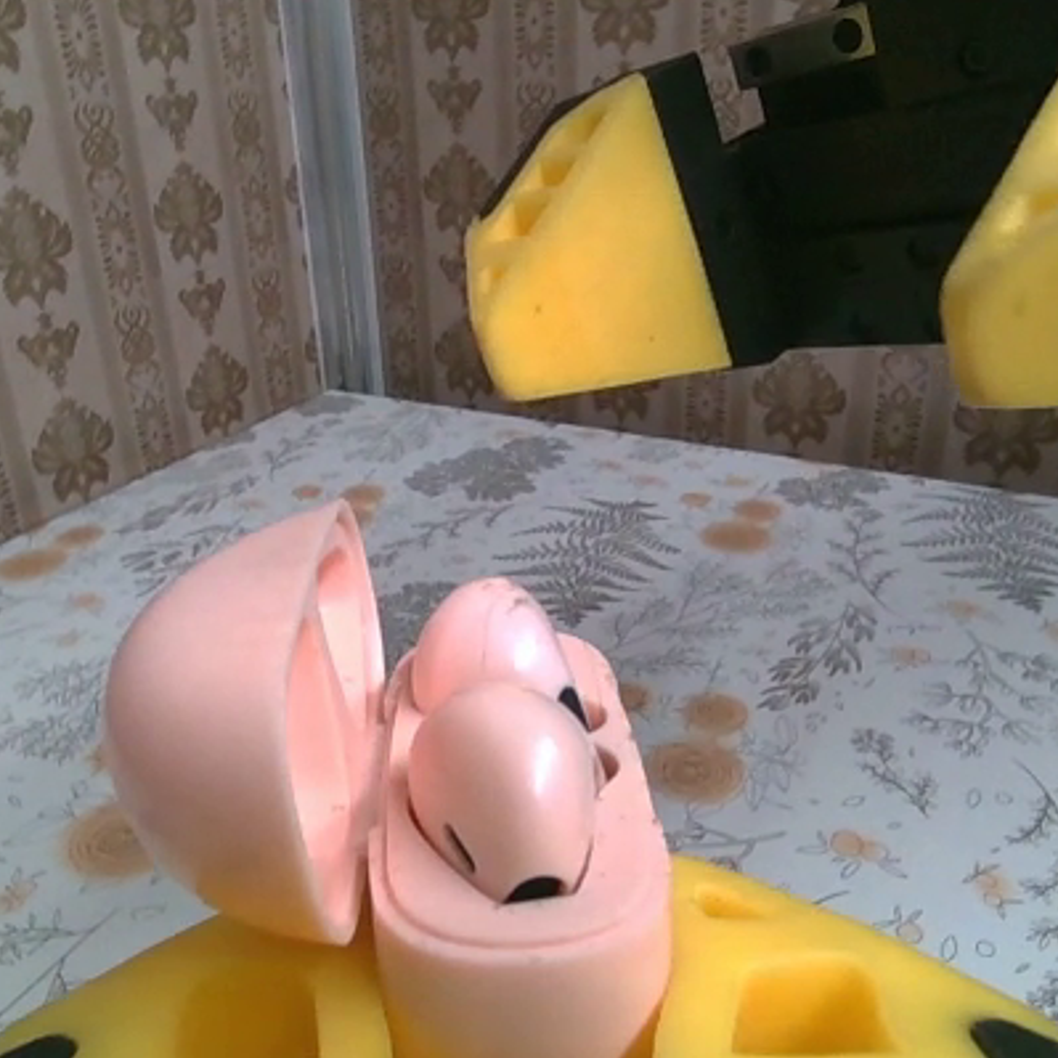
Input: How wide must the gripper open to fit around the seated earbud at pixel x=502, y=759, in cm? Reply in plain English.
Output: The seated earbud at pixel x=502, y=759 measures 1.2 centimetres across.
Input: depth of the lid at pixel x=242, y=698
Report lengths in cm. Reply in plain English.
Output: The estimated depth of the lid at pixel x=242, y=698 from the camera is 6.2 centimetres.
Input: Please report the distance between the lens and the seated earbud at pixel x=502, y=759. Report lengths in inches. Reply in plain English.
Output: In camera coordinates, the seated earbud at pixel x=502, y=759 has a depth of 2.6 inches.
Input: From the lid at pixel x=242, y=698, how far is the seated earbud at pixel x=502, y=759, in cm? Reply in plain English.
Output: Straight-line distance, the lid at pixel x=242, y=698 to the seated earbud at pixel x=502, y=759: 1.7 centimetres.
